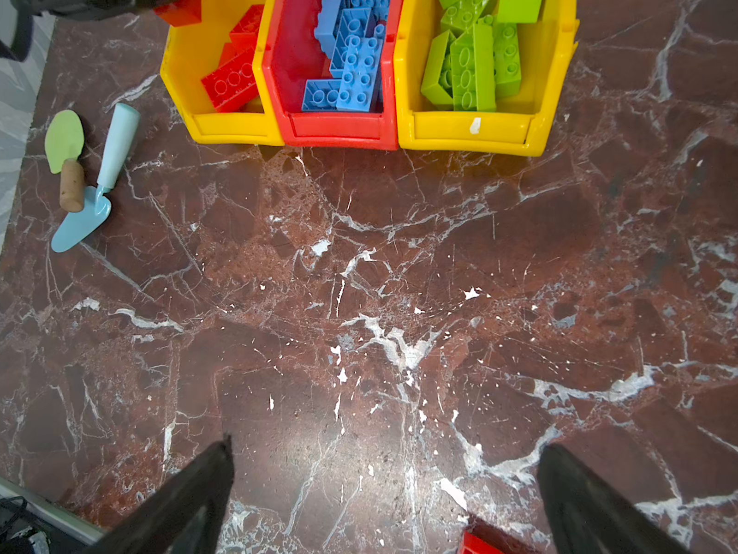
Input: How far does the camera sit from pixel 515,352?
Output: 25.8 cm.
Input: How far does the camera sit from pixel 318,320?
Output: 31.8 cm.
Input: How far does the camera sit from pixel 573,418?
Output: 23.9 cm.
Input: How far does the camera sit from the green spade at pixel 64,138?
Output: 47.5 cm.
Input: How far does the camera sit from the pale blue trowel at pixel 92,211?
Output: 42.8 cm.
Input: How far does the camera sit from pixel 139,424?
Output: 37.5 cm.
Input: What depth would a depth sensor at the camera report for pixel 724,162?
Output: 22.7 cm.
